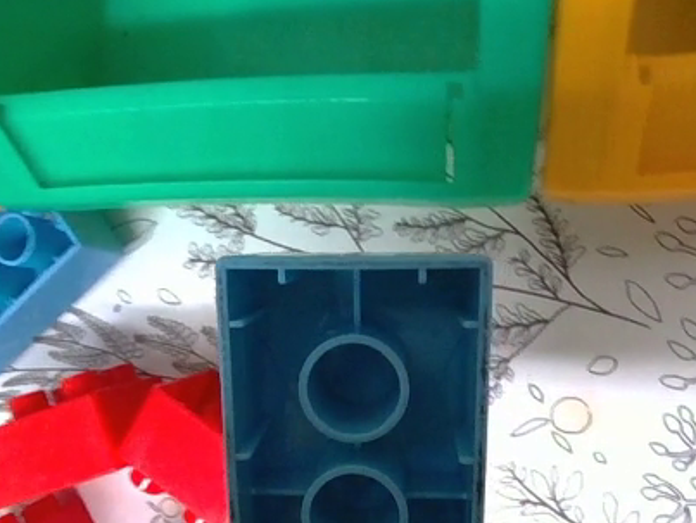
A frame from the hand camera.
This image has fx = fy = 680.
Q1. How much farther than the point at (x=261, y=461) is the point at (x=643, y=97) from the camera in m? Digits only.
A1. 0.025

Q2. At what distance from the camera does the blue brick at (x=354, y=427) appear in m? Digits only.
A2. 0.080

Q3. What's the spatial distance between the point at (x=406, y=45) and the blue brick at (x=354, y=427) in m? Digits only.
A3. 0.113

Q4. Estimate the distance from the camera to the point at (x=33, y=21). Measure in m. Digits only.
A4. 0.155

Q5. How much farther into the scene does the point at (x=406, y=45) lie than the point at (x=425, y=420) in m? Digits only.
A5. 0.082

